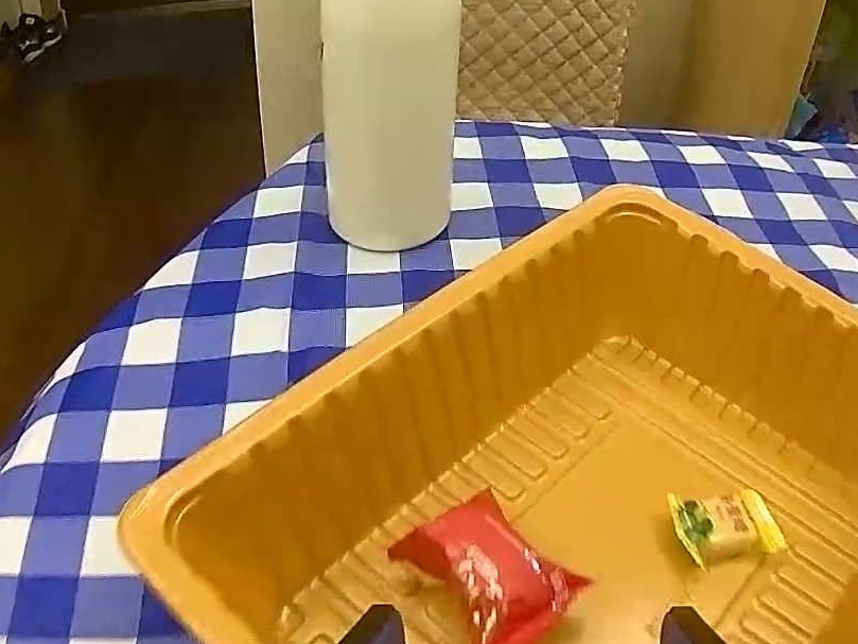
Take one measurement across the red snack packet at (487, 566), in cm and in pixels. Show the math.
Physical size ≈ 5.2 cm
Edge pixels: (444, 513), (541, 632)
Apparent size = sqrt((541 - 444)^2 + (632 - 513)^2) = 154 px
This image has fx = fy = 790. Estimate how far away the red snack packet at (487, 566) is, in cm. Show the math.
Depth = focal length * physical size / apparent size = 790 * 5.2 / 154 = 26.7 cm
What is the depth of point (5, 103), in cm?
194.2
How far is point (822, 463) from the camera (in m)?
0.344
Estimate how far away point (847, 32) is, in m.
1.210
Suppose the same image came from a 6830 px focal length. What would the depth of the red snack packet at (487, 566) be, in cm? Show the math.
Depth = focal length * physical size / apparent size = 6830 * 5.2 / 154 = 230.6 cm
